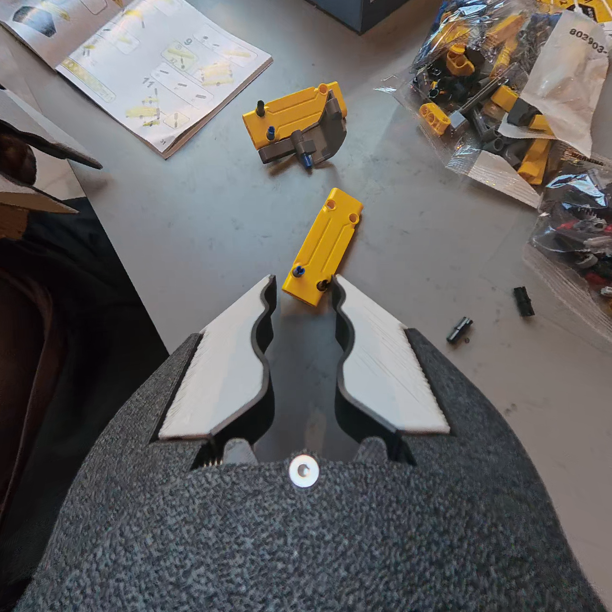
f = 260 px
The distance from the camera to the surface at (484, 207) is 6.3 inches.
The distance from the camera to the surface at (169, 99) is 8.8 inches.
The distance from the camera to the surface at (194, 195) is 7.6 inches.
